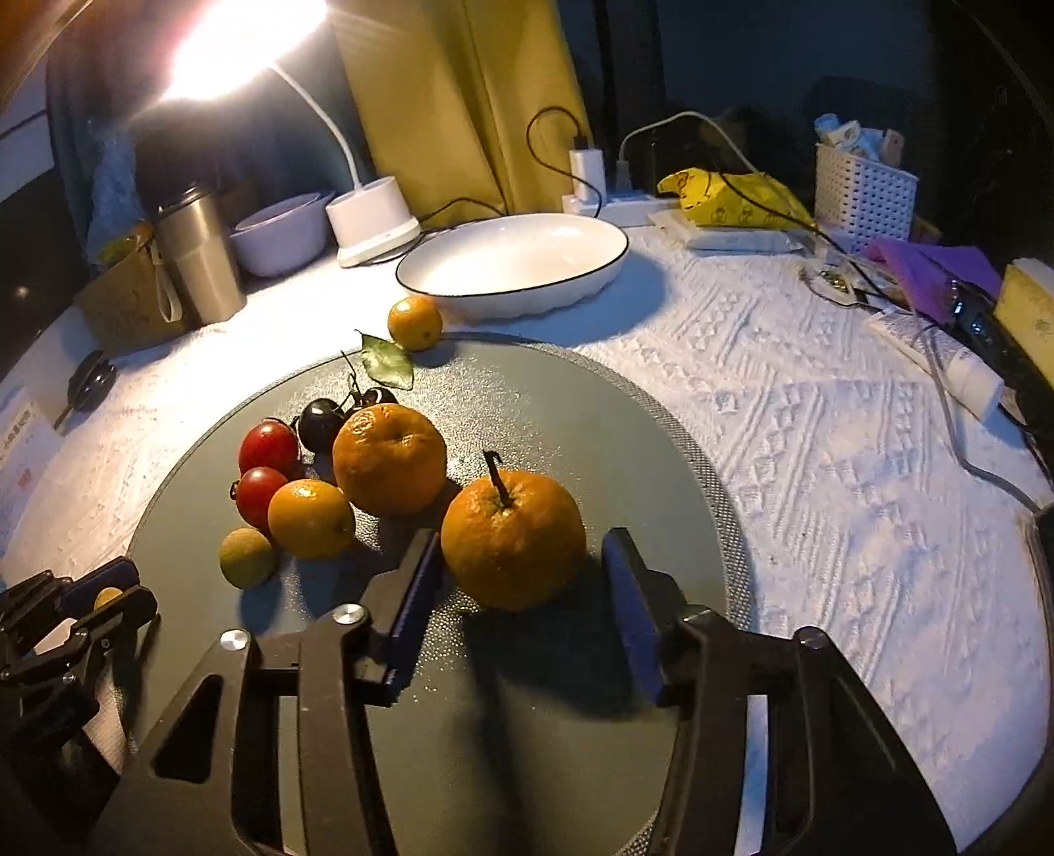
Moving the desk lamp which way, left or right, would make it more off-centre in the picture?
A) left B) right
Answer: A
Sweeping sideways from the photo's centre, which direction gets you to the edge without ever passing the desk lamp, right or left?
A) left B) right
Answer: B
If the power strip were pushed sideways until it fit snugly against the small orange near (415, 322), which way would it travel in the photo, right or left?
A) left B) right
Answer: A
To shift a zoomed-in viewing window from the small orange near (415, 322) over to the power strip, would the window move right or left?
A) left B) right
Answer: B
